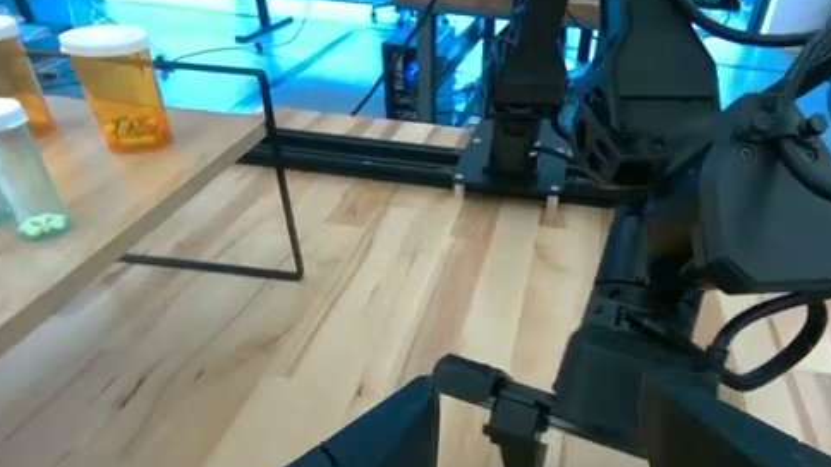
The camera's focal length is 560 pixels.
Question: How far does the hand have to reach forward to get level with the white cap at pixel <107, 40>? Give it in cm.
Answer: About 25.6 centimetres.

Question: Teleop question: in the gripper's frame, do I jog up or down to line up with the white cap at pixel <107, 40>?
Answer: Up.

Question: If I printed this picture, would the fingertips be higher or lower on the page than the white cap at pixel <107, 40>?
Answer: Lower.

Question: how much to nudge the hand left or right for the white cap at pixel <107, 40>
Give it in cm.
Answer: 23.3 centimetres to the left.

